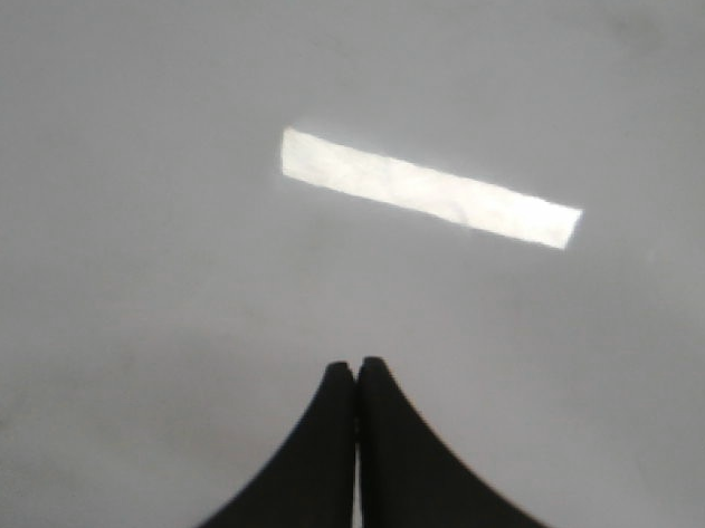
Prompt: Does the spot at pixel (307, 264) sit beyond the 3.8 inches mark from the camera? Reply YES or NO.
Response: YES

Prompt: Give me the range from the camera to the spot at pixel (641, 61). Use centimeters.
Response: 23.9 centimeters from the camera.

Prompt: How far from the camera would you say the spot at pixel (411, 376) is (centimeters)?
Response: I'd estimate 19.7 centimeters.

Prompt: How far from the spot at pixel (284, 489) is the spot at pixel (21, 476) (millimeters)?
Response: About 153 millimeters, straight-line.

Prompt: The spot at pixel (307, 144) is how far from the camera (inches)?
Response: It's 8.8 inches away.

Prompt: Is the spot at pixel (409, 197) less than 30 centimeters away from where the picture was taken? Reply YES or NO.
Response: YES

